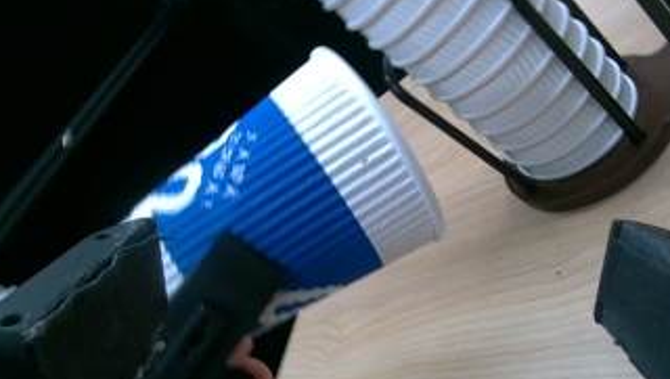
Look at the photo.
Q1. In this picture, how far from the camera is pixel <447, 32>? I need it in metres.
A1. About 0.214 m from the camera.

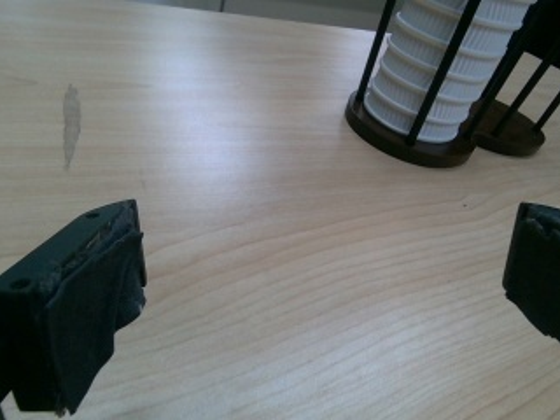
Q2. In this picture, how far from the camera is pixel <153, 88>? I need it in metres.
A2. About 0.275 m from the camera.

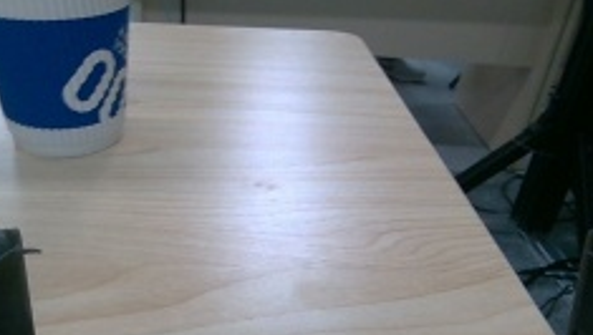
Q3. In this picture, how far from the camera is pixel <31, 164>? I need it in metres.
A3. About 0.255 m from the camera.

